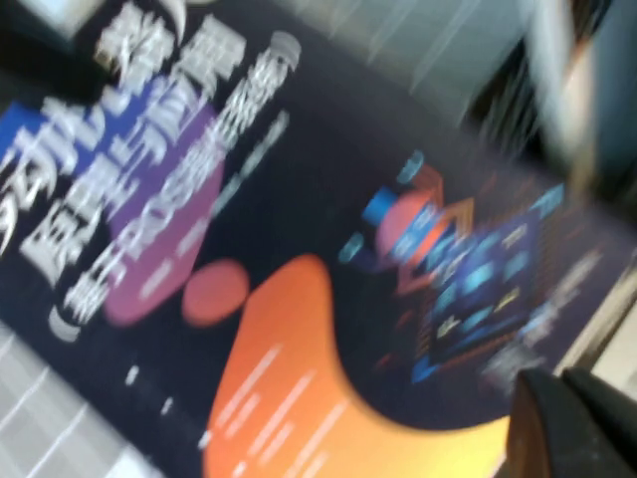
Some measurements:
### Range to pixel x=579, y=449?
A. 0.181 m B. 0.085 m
B.

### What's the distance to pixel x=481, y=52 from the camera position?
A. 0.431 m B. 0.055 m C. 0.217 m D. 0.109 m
A.

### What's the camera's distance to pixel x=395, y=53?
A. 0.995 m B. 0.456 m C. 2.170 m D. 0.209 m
B.

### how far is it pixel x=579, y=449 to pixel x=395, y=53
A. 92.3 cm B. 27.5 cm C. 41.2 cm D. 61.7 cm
C.

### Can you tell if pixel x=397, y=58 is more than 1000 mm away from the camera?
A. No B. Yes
A.

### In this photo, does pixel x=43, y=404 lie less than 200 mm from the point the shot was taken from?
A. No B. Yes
A.

